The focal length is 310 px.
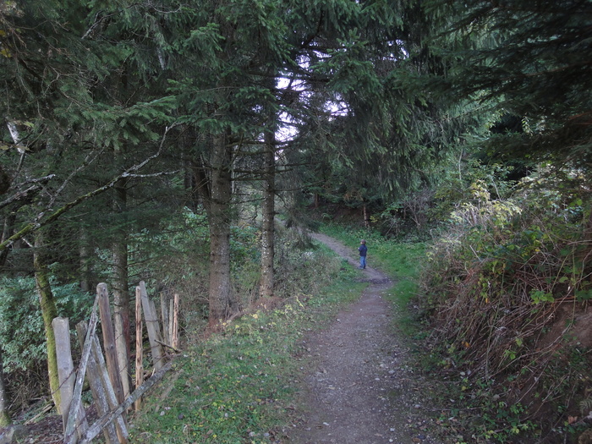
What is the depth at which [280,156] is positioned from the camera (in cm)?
835

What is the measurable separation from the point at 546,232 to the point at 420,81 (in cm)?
275

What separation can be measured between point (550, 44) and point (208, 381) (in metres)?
5.69

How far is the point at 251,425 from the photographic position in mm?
3947

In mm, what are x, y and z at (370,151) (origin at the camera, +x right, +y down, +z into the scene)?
(1590, -1508, 6703)

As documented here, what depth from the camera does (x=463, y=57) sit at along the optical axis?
3166mm

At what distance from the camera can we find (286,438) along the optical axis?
387 cm

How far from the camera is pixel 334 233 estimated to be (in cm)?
2661

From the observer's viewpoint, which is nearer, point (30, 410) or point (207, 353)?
point (207, 353)

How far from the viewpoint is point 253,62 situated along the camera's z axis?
21.1 ft

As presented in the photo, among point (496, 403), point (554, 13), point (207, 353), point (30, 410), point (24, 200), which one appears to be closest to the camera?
point (554, 13)

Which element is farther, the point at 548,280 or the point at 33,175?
the point at 33,175

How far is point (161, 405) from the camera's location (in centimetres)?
425

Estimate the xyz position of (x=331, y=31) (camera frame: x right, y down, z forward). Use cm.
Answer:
(71, -377, 619)

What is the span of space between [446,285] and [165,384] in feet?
18.5

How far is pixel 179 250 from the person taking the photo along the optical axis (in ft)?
26.8

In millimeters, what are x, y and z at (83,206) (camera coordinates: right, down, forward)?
(-3995, -286, 5859)

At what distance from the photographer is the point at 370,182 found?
27.7 ft

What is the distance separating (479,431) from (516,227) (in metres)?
3.43

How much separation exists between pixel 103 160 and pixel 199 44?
3.15 meters

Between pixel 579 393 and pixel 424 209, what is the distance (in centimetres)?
1762

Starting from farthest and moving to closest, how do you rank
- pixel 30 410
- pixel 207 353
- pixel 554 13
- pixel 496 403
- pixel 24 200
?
1. pixel 30 410
2. pixel 207 353
3. pixel 24 200
4. pixel 496 403
5. pixel 554 13

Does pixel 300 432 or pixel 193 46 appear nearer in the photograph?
pixel 300 432
